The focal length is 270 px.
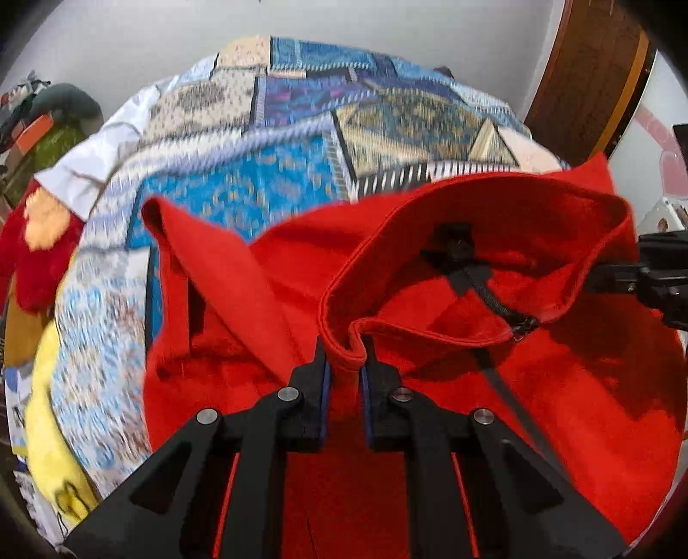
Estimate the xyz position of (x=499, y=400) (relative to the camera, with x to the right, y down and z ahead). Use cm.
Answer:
(9.4, 7.5, 12.8)

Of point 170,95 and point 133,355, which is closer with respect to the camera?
point 133,355

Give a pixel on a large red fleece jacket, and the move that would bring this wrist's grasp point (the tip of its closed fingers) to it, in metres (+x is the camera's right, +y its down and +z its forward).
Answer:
[559,387], offset (0.143, 0.038, -0.010)

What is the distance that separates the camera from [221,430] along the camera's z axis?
0.060m

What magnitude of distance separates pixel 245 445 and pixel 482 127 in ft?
1.424

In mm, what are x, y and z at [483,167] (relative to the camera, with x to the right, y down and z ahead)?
(171, -135, 275)

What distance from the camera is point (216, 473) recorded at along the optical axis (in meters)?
0.048

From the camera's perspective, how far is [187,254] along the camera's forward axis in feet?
0.500

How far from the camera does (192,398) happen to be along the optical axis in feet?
0.466

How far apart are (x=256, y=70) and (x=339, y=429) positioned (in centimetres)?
64.9

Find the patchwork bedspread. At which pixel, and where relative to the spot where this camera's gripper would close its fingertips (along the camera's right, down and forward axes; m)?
[267,181], offset (-0.090, -0.146, 0.155)

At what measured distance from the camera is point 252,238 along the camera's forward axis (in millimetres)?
268

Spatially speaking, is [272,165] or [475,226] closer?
[475,226]

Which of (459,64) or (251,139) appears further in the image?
(459,64)

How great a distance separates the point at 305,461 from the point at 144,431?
0.127m

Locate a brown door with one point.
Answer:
(589, 72)

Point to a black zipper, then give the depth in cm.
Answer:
(494, 296), 15.5 cm

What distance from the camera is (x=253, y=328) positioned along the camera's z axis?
152 millimetres

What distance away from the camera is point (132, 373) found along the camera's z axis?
14.3 cm

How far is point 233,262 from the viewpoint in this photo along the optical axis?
0.572 feet

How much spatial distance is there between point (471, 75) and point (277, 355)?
2.049m
